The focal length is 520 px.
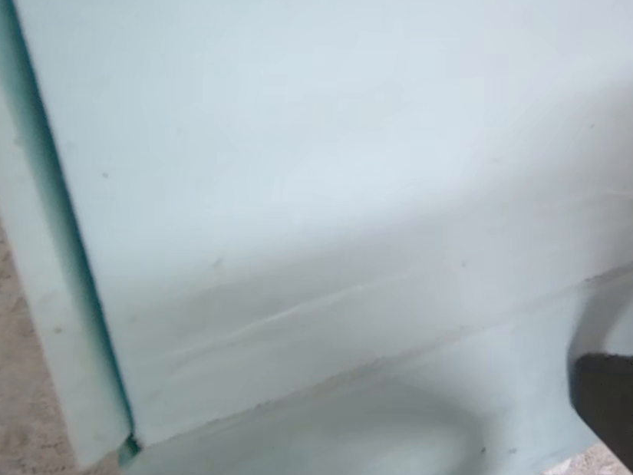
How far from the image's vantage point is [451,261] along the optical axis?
0.326 feet

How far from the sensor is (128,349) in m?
0.084

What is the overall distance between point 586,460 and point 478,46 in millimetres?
129

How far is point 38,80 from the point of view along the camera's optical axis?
0.078 m

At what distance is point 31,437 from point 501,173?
11.2 cm

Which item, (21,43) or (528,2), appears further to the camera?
(528,2)

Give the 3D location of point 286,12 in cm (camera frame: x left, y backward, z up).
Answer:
(0.5, -8.8, 3.5)

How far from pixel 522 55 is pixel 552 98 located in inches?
0.42

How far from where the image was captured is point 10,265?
11.7 cm

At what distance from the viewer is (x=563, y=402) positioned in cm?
11.1

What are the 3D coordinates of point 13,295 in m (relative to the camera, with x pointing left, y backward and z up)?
(0.064, -0.117, -0.012)

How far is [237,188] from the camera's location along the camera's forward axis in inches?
3.42

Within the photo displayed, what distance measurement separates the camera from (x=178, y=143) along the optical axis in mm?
84

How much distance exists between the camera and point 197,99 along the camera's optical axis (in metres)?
0.084

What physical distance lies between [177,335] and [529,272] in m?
0.070

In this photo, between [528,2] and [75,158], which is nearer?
[75,158]

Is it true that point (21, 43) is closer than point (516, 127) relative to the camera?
Yes

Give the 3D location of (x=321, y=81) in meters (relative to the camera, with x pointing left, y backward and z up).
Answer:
(-0.001, -0.090, 0.025)

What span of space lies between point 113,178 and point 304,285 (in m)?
0.034

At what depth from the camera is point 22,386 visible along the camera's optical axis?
0.116 m

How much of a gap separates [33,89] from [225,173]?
2.9cm
